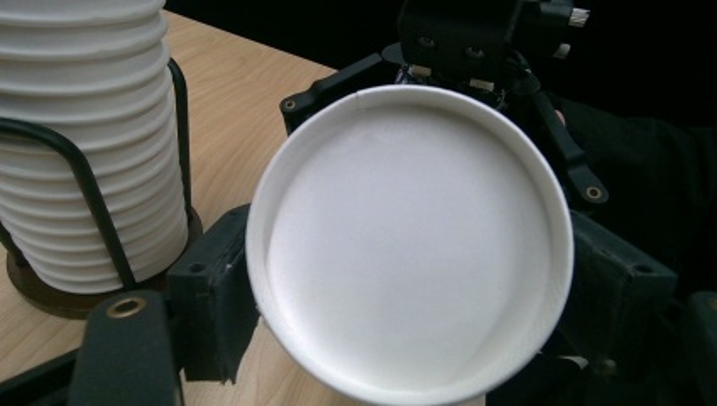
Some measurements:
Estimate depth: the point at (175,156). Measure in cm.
20.8 centimeters.
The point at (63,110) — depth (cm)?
14.0 centimeters.
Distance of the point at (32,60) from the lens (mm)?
124 millimeters.
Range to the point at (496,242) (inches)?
3.0 inches.
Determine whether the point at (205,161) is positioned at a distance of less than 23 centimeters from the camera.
No.
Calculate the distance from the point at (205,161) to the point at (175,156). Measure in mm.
129 millimeters.
